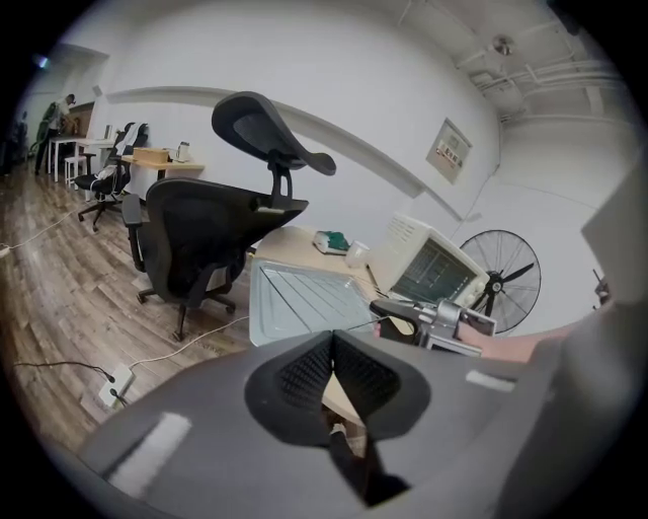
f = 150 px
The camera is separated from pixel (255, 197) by 12.8 inches.
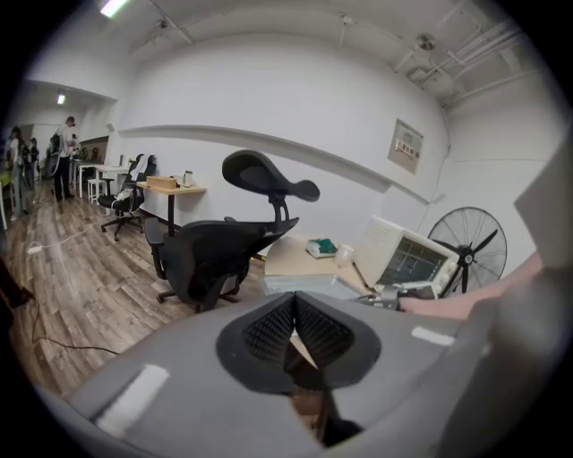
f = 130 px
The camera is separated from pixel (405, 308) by 6.2 inches.
